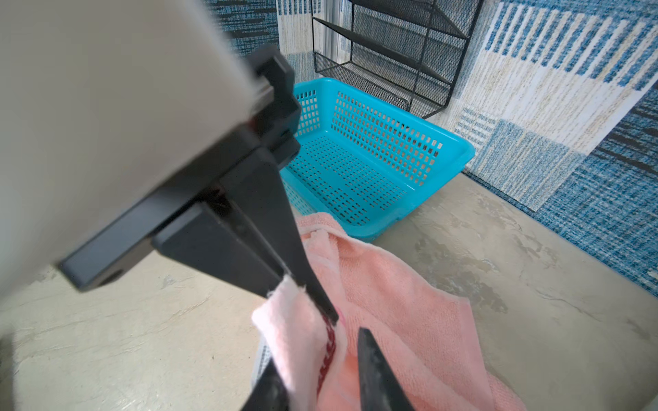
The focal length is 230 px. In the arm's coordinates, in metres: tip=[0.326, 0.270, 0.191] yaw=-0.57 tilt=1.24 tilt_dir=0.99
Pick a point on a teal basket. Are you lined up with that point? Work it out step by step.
Teal basket: pixel (374, 152)
Going straight down, the gripper lands at: (313, 398)
Offset right in the image ≈ 0.110 m
Offset up in the image ≈ 0.362 m
Image right, in the arm's axes = (cos(yaw), sin(yaw)) = (cos(-0.57), sin(-0.57)) = (0.842, -0.540)
Image up, in the arm's axes = (-sin(yaw), cos(yaw)) = (0.540, 0.842)
Move = offset right · image right + offset up · image up = 0.110 · (0.842, -0.540) + 0.362 · (0.540, 0.842) = (0.288, 0.245) m
New position = tip + move = (0.326, 0.270) + (0.288, 0.245) = (0.614, 0.515) m
Distance to move = √(0.288² + 0.245²) = 0.378 m
Lined up (within 0.02 m)? 0.378 ≥ 0.02, so no
